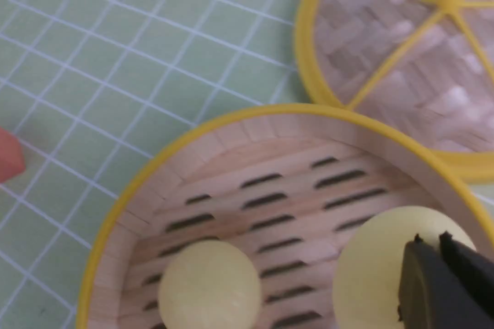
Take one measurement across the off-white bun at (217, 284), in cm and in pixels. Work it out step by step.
True span ~ 5.4 cm
Endpoints: (160, 284), (260, 284)
Span in pixels = 260 - 160 = 100 px
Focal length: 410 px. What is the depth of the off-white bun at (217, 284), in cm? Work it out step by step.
Distance = focal length * true span / span in pixels = 410 * 5.4 / 100 = 22.1 cm
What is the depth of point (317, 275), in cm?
23.4
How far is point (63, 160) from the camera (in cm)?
34.3
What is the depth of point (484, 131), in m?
0.255
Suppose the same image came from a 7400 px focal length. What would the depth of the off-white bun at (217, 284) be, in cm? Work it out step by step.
Distance = focal length * true span / span in pixels = 7400 * 5.4 / 100 = 399.6 cm
